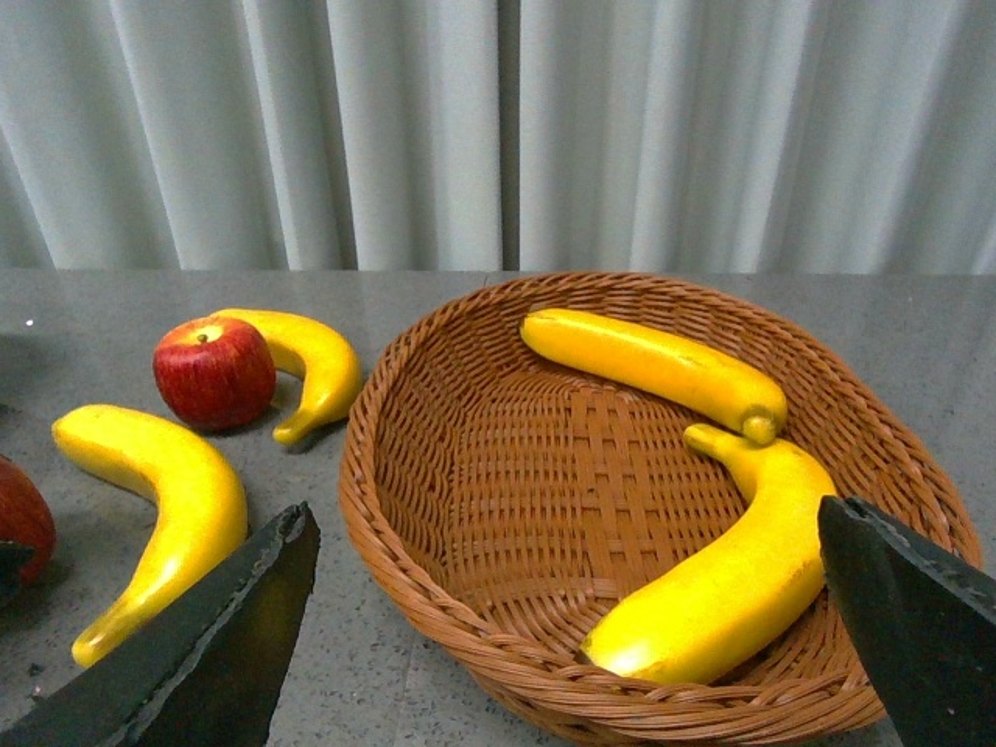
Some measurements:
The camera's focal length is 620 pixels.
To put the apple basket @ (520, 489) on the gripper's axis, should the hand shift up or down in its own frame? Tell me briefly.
Move the gripper down.
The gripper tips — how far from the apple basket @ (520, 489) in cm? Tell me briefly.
Something like 23.5 cm.
